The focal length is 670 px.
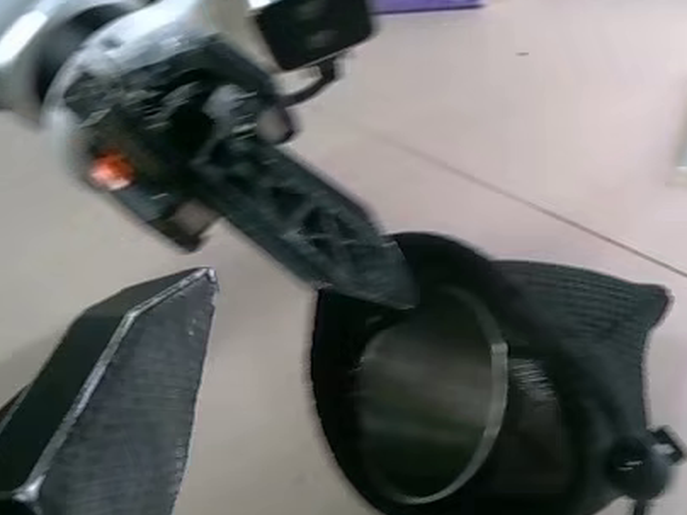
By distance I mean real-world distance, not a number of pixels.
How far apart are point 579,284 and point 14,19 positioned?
0.201 metres

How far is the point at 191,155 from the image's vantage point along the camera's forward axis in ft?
0.634

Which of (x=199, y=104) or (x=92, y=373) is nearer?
(x=92, y=373)

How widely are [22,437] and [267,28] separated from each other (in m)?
0.164

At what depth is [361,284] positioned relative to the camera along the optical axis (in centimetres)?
19.5

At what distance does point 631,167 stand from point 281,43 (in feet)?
0.870

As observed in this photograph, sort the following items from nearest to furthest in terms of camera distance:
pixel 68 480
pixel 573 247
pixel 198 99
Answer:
1. pixel 68 480
2. pixel 198 99
3. pixel 573 247

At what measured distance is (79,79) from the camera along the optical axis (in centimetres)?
20.0

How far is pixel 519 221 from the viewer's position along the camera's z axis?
368mm

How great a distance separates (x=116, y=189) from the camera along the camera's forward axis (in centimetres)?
20.6

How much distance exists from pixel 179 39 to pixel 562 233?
23.4 centimetres

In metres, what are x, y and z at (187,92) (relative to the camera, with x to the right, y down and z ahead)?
(-0.044, -0.047, 0.192)

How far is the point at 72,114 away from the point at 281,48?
65 millimetres

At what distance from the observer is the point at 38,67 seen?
0.221 metres

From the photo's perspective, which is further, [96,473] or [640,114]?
[640,114]

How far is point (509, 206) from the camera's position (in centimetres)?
38.1

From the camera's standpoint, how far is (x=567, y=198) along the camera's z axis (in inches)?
14.92

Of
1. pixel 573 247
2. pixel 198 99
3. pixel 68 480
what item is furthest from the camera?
pixel 573 247

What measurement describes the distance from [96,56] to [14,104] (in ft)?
0.155

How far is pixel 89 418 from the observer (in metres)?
0.067

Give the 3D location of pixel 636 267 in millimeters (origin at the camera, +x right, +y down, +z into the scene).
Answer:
(144, 5, 325)

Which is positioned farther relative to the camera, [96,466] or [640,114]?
[640,114]

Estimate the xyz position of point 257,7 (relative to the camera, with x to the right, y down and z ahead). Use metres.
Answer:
(-0.025, -0.074, 0.199)
